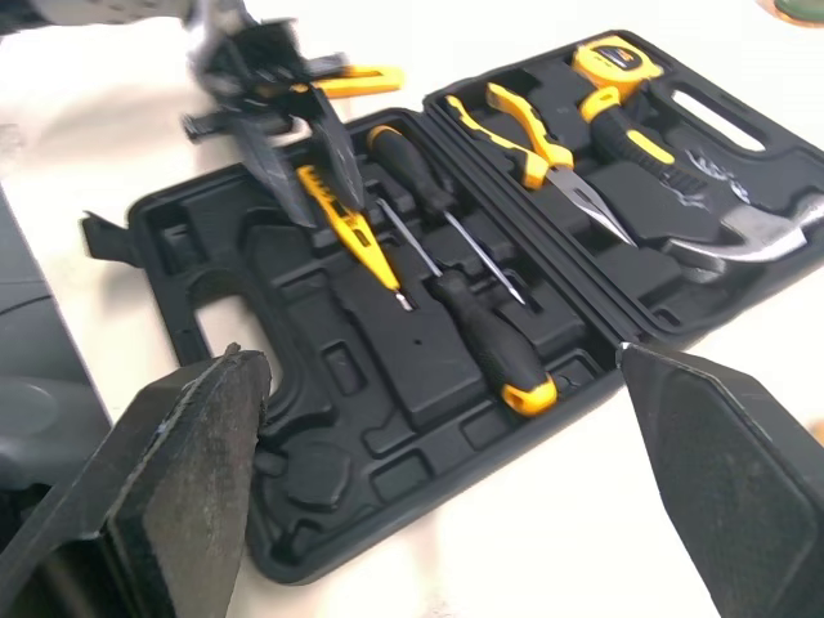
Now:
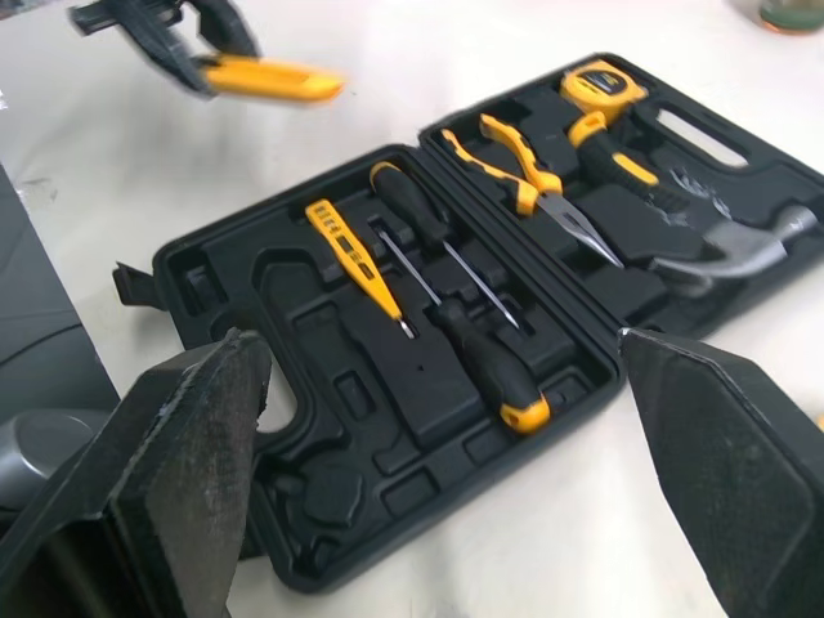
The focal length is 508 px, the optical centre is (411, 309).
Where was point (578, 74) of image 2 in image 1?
[592, 48]
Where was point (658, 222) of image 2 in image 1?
[673, 202]
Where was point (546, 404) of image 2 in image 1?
[552, 386]
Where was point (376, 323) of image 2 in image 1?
[371, 294]
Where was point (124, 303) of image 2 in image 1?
[93, 257]
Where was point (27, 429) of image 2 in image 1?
out of view
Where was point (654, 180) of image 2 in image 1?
[670, 160]
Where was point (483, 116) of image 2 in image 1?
[491, 85]
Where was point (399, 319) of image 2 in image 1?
[396, 290]
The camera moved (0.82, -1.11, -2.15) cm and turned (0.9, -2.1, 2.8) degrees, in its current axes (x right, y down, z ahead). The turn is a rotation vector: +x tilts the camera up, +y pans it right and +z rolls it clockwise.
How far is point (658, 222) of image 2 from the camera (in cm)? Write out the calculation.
Match in image 1: (673, 202)
Lens distortion: small
Without the rotation = (673, 202) rotated by (-0.9, 2.1, -2.8) degrees = (691, 195)
Shift in x = 691 − 658 = 33 px
Pixels from centre = 691 − 411 = 280 px
Depth = (focal length × move right − pixels from centre × move ahead) / shift = (508 × 0.82 − 280 × (-2.15)) / 33 = (416.56 − (-602)) / 33 = 1018.56 / 33 = 30.9 cm
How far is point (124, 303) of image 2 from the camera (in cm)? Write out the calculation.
Match in image 1: (93, 257)
Lens distortion: small
Without the rotation = (93, 257) rotated by (-0.9, 2.1, -2.8) degrees = (117, 281)
Shift in y = 281 − 303 = -22 px
Pixels from centre = 281 − 309 = -28 px
Depth = (focal length × move down − pixels from centre × move ahead) / shift = (508 × (-1.11) − (-28) × (-2.15)) / (-22) = (-563.88 − 60.2) / (-22) = -624.08 / (-22) = 28.4 cm
